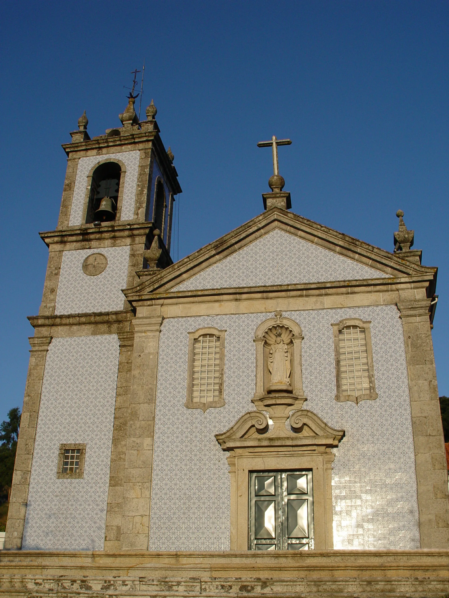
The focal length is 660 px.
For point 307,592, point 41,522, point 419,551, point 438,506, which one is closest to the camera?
point 307,592

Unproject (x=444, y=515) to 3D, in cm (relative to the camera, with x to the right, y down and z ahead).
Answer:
(368, 362, 1098)

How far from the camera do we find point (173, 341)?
13617mm

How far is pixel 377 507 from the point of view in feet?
37.3

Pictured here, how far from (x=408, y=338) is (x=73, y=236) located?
8484 mm

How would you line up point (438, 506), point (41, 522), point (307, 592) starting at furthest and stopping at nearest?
1. point (41, 522)
2. point (438, 506)
3. point (307, 592)

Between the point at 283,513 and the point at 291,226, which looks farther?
the point at 291,226

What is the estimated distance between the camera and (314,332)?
13.0 m

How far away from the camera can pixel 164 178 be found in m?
18.7

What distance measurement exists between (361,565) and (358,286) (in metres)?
7.02

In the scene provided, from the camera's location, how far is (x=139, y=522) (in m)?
12.0

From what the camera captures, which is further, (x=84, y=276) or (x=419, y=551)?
(x=84, y=276)

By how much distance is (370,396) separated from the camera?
12.2 metres

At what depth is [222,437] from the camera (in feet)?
40.2

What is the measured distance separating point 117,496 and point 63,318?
14.3ft

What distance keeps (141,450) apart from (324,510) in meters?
3.62

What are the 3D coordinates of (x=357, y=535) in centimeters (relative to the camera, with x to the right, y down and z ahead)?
(228, 407, 1126)

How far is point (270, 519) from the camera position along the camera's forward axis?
1168 centimetres

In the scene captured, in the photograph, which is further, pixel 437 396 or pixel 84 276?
pixel 84 276

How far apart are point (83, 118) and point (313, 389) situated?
1093 cm

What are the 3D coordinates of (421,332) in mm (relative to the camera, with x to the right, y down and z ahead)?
(3764, 635, 12516)

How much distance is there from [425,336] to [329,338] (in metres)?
1.80

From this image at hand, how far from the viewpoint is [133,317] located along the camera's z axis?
14.5m
